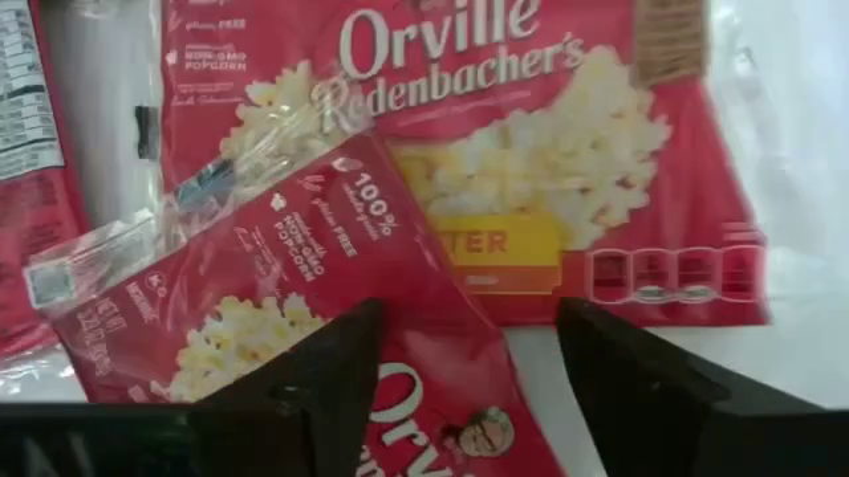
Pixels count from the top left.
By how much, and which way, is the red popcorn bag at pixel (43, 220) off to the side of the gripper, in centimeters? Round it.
Left: 12cm
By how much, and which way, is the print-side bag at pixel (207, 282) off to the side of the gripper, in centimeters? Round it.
Left: 7cm
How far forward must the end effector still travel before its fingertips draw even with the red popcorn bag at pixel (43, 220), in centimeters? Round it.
About 2cm
